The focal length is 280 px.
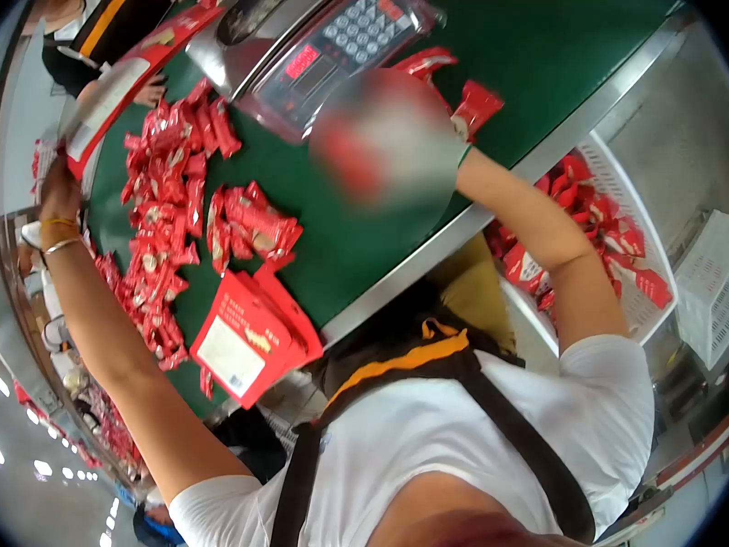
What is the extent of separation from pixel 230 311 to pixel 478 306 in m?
0.520

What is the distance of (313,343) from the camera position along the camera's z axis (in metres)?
0.506

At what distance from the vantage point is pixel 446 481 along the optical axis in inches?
6.04

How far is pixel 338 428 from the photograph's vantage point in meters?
0.243

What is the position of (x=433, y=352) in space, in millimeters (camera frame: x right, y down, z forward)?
(76, 87, 293)

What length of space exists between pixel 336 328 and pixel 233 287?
231 mm

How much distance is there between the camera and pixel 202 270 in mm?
563

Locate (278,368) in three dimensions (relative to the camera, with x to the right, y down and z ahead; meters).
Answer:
(-0.184, 0.206, 0.560)

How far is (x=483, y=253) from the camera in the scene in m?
0.542

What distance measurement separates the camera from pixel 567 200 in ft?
2.120

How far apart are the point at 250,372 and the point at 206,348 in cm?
14.0

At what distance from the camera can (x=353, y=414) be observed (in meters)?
0.251

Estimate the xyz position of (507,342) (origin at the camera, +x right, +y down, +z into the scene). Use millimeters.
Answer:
(298, 142, 515)

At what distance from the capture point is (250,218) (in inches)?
16.85

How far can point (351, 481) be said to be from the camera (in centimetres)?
17.9

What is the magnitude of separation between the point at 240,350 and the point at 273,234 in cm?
31.5
